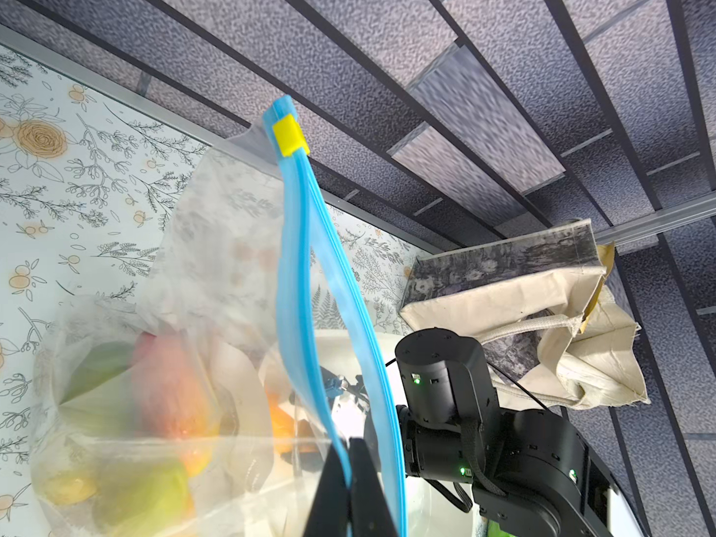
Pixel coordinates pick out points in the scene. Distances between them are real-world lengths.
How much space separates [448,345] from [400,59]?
329 mm

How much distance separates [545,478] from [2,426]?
1.331 ft

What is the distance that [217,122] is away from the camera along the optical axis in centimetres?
47.1

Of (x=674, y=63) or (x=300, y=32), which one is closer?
(x=300, y=32)

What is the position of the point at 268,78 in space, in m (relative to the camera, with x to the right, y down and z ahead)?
(-0.115, -0.227, 0.417)

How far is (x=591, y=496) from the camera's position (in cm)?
25.0

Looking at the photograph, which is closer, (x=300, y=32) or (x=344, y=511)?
(x=344, y=511)

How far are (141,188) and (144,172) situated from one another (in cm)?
2.1

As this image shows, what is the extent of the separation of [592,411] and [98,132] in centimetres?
98.8

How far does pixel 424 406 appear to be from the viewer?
26.3 centimetres

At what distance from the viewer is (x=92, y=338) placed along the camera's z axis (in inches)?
11.58

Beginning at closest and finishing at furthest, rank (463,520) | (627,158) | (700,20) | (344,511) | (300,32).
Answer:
(344,511)
(300,32)
(700,20)
(463,520)
(627,158)

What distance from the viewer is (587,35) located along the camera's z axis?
39.8 cm

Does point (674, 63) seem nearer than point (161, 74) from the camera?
No

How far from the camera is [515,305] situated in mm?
533

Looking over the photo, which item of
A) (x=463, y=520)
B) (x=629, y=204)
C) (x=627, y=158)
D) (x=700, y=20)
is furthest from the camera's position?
(x=629, y=204)

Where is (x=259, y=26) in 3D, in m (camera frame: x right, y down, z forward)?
(-0.109, -0.251, 0.361)

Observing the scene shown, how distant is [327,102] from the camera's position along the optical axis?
45.4 cm

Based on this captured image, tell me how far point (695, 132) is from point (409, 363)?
0.629 metres

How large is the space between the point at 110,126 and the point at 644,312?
98.8 centimetres

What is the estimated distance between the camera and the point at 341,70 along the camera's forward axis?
1.360ft

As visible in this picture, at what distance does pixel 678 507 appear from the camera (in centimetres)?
62.2

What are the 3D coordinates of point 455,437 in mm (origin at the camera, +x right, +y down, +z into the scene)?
(77, 125, 267)
